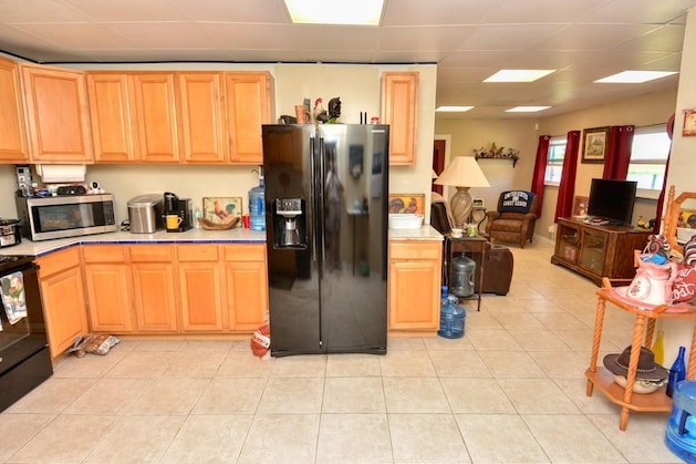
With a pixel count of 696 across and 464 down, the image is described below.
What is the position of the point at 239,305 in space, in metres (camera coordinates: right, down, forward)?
(-0.91, 0.61, 3.15)

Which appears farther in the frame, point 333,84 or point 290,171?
point 333,84

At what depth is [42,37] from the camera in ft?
8.85

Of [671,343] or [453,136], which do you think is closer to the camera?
[671,343]

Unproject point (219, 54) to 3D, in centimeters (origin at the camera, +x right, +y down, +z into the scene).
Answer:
(-109, -150, 318)

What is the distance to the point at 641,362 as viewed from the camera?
2.17 m

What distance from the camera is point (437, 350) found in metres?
3.08

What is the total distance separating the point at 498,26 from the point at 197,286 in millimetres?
2965

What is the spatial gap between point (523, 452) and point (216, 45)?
3.40m

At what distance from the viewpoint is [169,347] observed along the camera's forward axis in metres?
3.12

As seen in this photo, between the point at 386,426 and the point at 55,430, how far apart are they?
73.9 inches

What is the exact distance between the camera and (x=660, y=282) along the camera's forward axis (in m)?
2.01

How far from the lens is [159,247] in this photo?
303 cm

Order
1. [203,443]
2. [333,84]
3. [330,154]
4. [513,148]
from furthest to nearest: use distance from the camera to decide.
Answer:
1. [513,148]
2. [333,84]
3. [330,154]
4. [203,443]

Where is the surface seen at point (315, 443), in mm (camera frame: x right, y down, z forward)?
(-174, 1148, 2042)

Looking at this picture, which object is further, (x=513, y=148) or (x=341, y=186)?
(x=513, y=148)

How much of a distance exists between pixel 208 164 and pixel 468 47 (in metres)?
2.35

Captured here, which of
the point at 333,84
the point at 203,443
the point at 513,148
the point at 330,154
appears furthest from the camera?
the point at 513,148

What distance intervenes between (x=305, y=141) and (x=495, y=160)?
6113mm

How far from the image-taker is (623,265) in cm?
455

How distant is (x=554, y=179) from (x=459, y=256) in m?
4.28

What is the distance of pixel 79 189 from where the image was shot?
10.1 feet

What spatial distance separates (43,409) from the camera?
230cm
